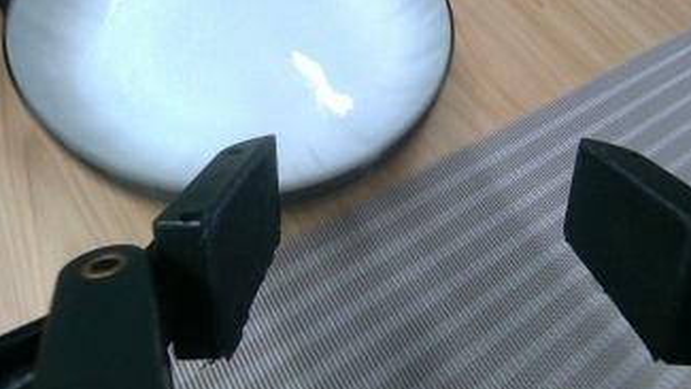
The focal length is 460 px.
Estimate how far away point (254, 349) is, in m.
0.170
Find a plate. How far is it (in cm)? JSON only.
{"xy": [226, 20], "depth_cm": 23.6}
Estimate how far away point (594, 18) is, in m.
0.292
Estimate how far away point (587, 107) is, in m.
0.252
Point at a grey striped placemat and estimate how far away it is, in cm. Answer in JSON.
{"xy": [432, 302], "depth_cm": 18.7}
